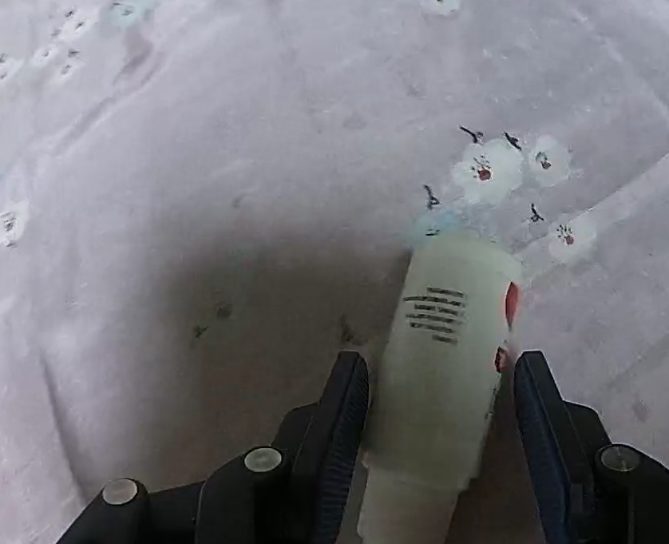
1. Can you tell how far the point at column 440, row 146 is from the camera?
6.3 in
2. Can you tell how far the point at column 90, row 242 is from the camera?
6.3 in
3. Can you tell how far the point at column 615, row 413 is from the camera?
4.8 in
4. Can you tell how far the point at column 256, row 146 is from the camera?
6.6 in
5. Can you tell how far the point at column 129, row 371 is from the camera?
5.6 in
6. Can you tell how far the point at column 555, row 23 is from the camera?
7.0 in
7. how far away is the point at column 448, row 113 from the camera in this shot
6.4 in
